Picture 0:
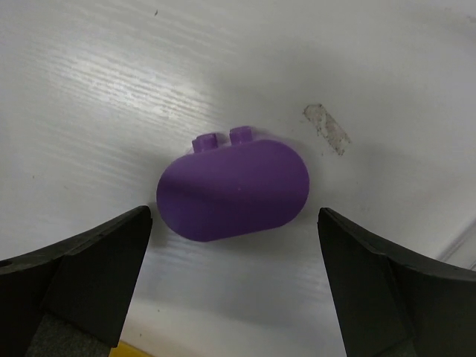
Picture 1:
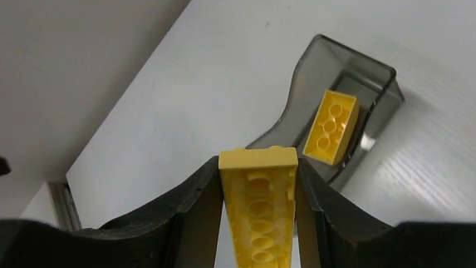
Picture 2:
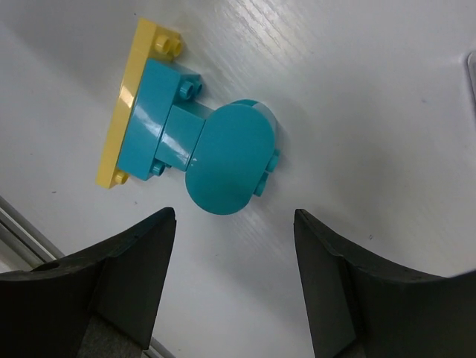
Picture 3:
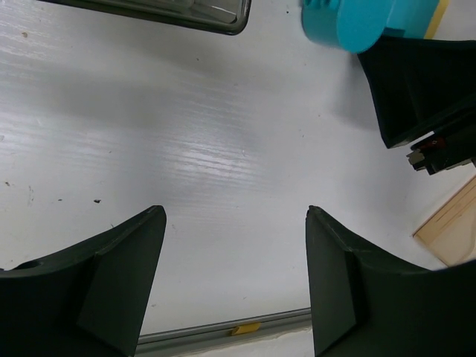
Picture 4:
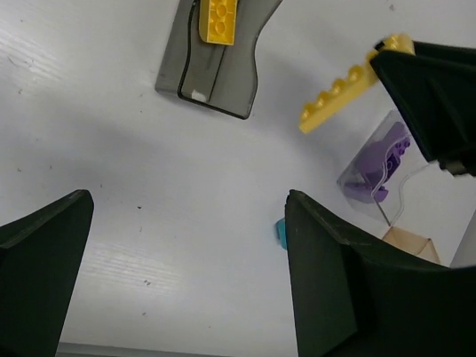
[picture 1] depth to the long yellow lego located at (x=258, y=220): 15 cm
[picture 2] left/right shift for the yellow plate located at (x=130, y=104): left: 5 cm
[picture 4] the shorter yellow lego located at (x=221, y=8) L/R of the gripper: right
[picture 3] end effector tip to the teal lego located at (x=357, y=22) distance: 13 cm
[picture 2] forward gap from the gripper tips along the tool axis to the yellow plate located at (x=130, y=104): 5 cm
